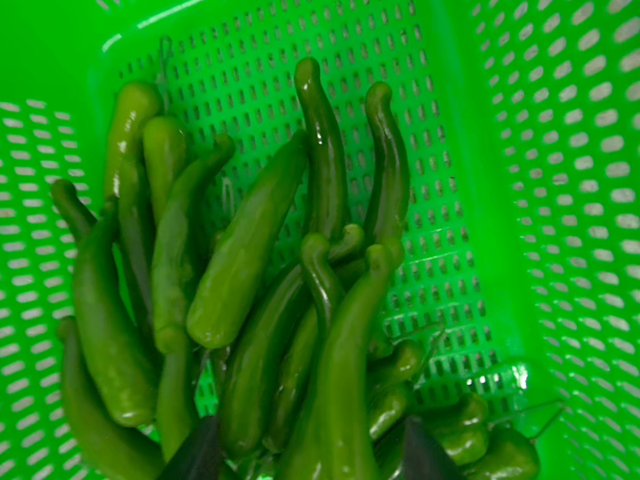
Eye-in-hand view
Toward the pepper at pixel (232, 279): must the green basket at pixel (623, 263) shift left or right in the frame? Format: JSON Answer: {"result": "left"}
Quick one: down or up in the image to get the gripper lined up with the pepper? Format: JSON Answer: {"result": "up"}
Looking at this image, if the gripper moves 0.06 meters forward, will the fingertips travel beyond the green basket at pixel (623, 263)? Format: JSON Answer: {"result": true}
